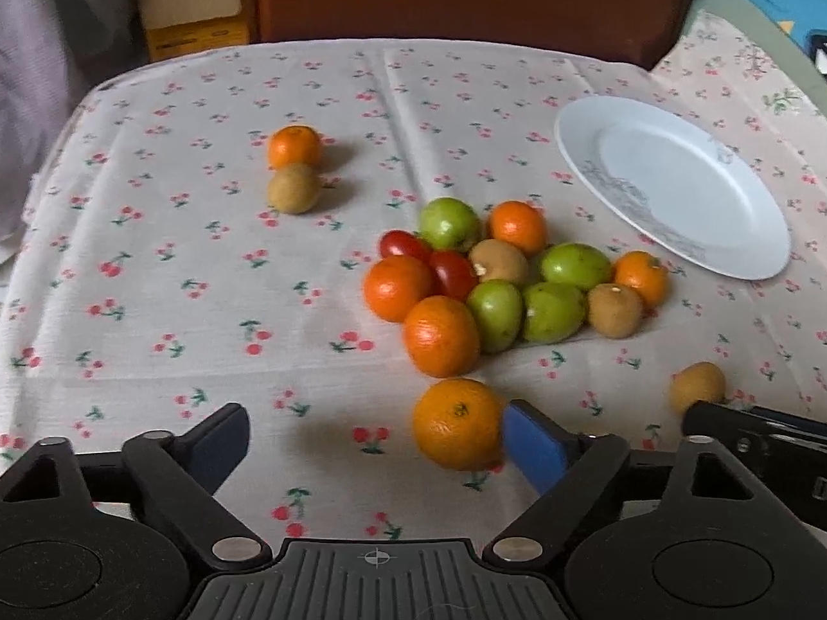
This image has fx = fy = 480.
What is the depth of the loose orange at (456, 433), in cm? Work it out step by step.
True span ≈ 3.3 cm
Edge pixels: (455, 470), (458, 377)
Span in the image = √((458 - 455)² + (470 - 377)²) = 93 px
Depth = focal length · true span / span in the image = 480 · 3.3 / 93 = 17.0 cm
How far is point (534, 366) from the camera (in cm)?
20.1
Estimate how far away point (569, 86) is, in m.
0.388
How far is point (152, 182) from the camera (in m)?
0.264
